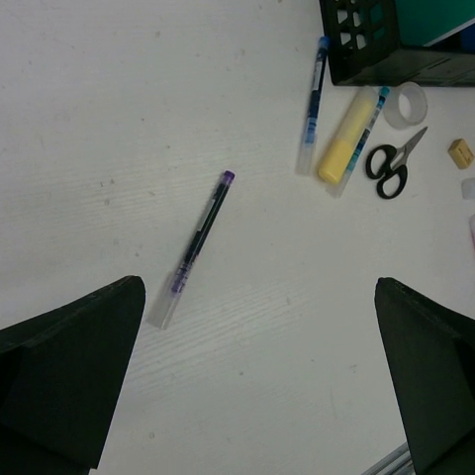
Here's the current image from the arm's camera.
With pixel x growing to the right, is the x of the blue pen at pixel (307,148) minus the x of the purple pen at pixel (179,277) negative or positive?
positive
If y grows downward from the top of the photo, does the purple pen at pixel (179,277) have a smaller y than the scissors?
no
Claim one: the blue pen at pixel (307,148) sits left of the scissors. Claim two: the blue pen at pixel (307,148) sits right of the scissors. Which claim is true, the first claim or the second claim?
the first claim
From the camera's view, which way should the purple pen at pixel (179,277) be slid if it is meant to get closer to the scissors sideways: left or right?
right
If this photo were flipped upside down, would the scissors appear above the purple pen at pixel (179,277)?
no
